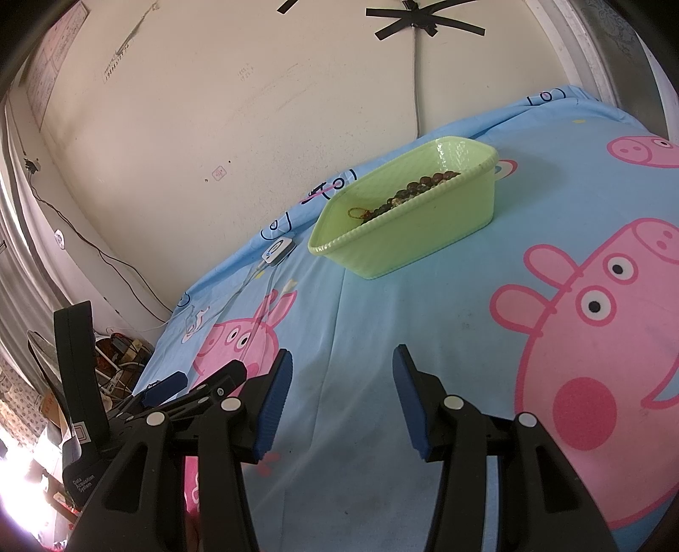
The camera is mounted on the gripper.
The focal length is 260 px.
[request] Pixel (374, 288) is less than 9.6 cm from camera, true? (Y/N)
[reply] N
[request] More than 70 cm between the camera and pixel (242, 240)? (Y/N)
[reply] N
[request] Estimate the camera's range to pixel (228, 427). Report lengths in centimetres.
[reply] 6.4
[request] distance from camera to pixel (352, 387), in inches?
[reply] 6.0
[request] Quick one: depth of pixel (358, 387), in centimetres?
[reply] 15.1
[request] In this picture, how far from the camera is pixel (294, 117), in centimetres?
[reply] 39.4
